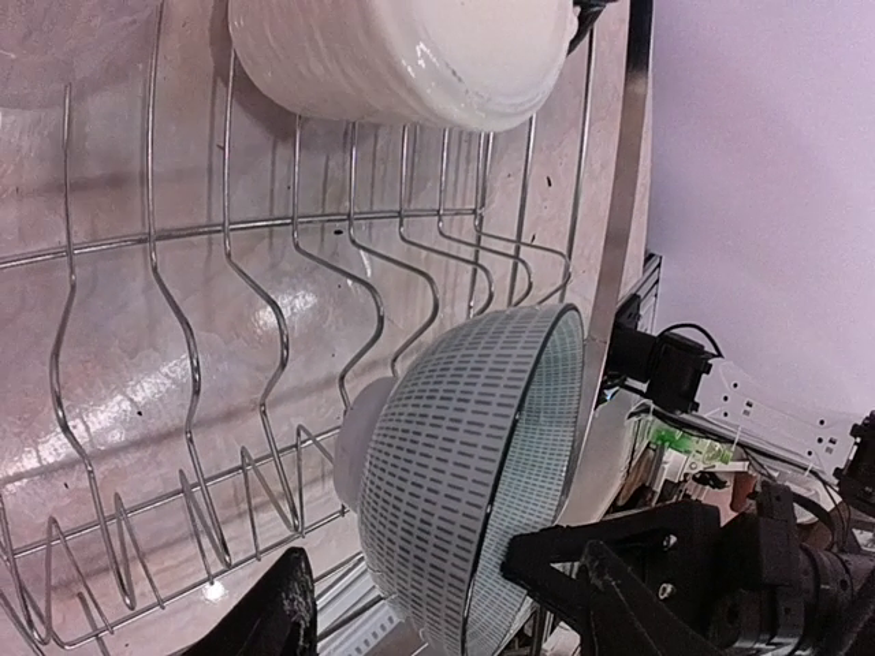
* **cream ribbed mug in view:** yes
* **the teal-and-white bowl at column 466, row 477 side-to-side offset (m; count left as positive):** -0.005
